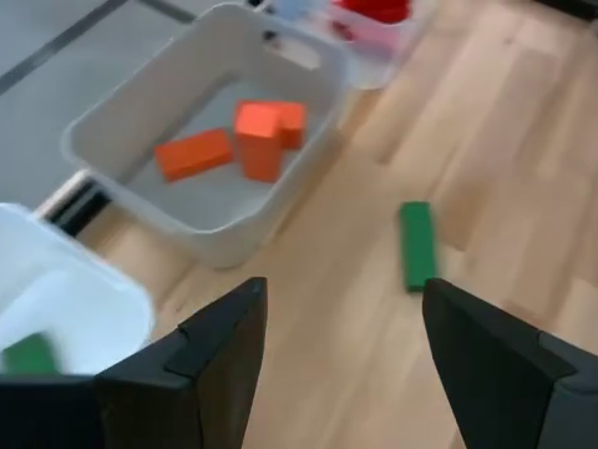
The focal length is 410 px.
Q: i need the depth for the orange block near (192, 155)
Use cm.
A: About 34.2 cm.
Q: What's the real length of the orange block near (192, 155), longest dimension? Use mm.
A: About 61 mm.
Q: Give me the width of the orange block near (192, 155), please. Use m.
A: About 0.033 m.
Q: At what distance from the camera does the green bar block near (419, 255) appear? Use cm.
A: About 31.5 cm.
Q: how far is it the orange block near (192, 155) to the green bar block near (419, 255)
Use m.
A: About 0.205 m.
